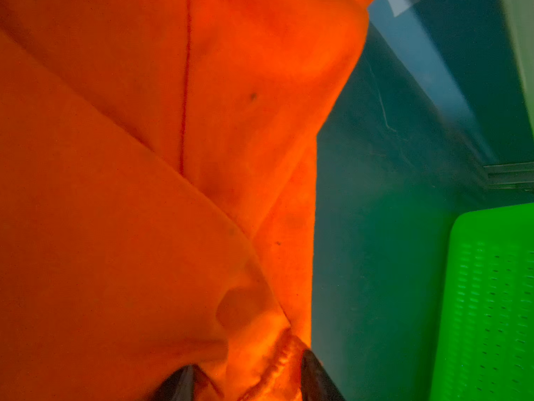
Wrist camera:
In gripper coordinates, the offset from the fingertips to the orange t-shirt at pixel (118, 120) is 40 millimeters left, 77 millimeters up and 17 millimeters forward.
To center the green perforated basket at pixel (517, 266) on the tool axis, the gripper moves 261 millimeters right and 61 millimeters down.
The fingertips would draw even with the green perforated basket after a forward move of 115 millimeters.
